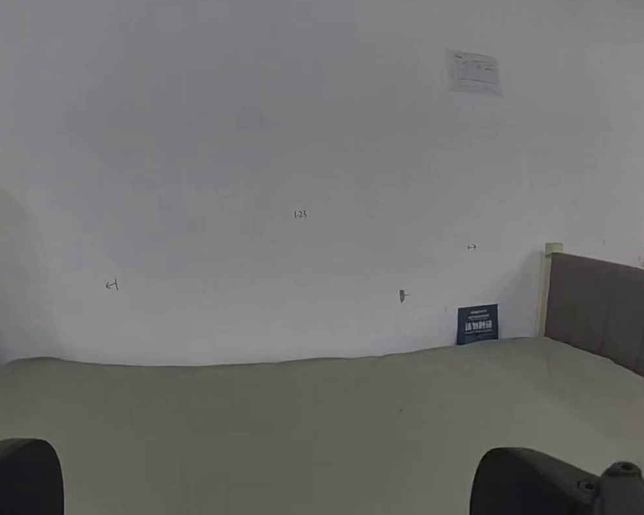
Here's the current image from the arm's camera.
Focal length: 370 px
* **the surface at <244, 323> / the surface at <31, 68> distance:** 123.3 centimetres
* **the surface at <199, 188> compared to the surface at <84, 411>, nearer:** the surface at <84, 411>
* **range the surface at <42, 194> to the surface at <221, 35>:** 81.9 centimetres
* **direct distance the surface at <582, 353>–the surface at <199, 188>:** 133.3 centimetres
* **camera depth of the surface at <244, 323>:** 116.8 centimetres
